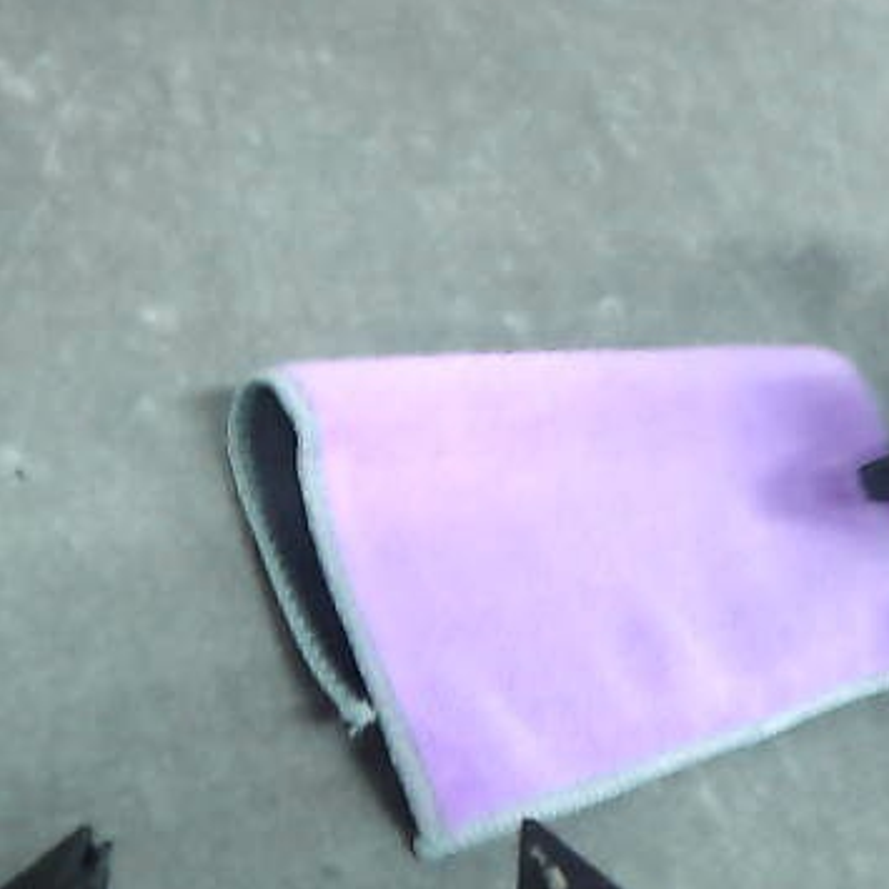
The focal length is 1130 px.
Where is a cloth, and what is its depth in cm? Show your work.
Location: (584, 572)
Endpoints: (523, 354), (678, 767)
Size in the image = sqrt((678 - 523)^2 + (767 - 354)^2) = 441 px
True size ≈ 13.2 cm
Depth = focal length * true size / size in the image = 1130 * 13.2 / 441 = 33.8 cm
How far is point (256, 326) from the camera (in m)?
0.340
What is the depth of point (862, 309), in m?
0.476
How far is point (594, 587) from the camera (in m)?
0.333
